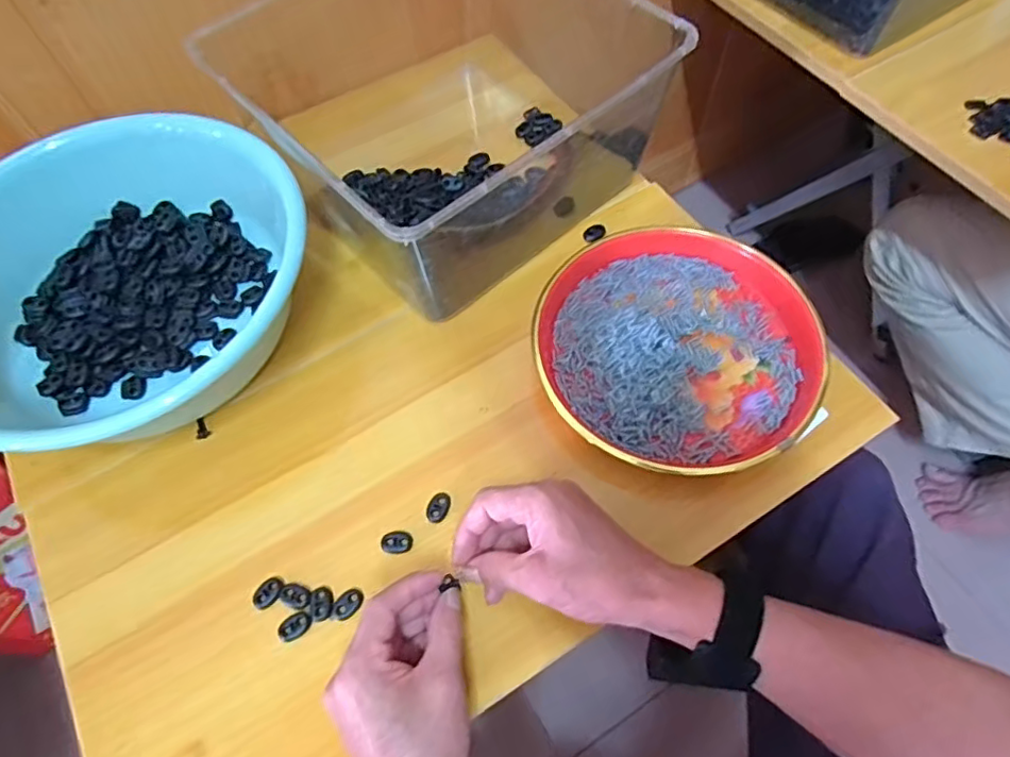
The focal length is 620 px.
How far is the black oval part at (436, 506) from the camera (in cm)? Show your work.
Endpoints: (438, 493), (438, 523)
Physical span ≈ 2.2 cm
Span in pixels = 523 − 493 = 30 px
Distance = focal length × physical span / span in pixels = 620 × 2.2 / 30 = 45.5 cm
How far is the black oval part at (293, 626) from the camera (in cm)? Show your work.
Endpoints: (279, 638), (309, 614)
Physical span ≈ 2.6 cm
Span in pixels = √((309 − 279)² + (638 − 614)²) = 38 px
Distance = focal length × physical span / span in pixels = 620 × 2.6 / 38 = 42.4 cm
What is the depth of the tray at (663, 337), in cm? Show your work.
Endpoints: (534, 352), (828, 352)
Physical span ≈ 23.5 cm
Span in pixels = 828 − 534 = 294 px
Distance = focal length × physical span / span in pixels = 620 × 23.5 / 294 = 49.6 cm
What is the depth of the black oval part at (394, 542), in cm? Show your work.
Endpoints: (380, 542), (413, 542)
Physical span ≈ 2.4 cm
Span in pixels = 413 − 380 = 33 px
Distance = focal length × physical span / span in pixels = 620 × 2.4 / 33 = 45.1 cm
